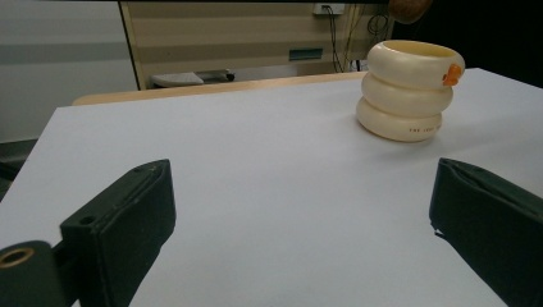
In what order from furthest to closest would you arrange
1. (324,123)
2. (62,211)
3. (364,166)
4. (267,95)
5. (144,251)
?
(267,95) → (324,123) → (364,166) → (62,211) → (144,251)

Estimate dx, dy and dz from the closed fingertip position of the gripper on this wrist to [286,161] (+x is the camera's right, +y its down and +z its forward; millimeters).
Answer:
(5, 1, 175)

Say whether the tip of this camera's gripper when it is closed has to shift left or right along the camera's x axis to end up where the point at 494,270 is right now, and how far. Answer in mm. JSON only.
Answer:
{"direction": "right", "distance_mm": 47}

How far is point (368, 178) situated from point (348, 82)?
0.284 metres

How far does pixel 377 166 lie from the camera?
0.944ft

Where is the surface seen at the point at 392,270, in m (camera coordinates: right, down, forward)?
(0.082, 0.080, 0.188)

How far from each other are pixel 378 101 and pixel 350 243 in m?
0.181

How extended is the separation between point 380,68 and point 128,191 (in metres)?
0.298

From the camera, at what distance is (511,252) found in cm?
6.6

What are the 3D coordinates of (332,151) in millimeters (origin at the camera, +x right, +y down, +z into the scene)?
(67, -2, 308)

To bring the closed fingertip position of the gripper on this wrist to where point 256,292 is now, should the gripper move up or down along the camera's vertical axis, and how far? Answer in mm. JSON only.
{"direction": "down", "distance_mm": 79}

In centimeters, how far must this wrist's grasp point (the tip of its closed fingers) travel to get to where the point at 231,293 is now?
10.4

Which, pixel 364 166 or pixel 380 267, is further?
pixel 364 166

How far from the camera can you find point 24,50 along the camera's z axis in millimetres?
1078

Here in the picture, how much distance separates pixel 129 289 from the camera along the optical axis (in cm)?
6.7

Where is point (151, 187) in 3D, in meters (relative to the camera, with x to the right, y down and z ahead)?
(-0.033, 0.009, 0.076)

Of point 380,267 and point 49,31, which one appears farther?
point 49,31

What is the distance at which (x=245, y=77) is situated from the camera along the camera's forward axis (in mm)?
1794

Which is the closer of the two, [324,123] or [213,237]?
[213,237]

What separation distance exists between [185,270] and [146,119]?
0.230 meters

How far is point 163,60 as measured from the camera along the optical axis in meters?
1.342

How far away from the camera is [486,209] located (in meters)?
0.071

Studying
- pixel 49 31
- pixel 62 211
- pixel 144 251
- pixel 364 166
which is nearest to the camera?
pixel 144 251

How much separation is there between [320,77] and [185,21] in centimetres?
97.2

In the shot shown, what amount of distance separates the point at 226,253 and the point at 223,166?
10.2cm

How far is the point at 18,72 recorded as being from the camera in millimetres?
1104

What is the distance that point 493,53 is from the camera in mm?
943
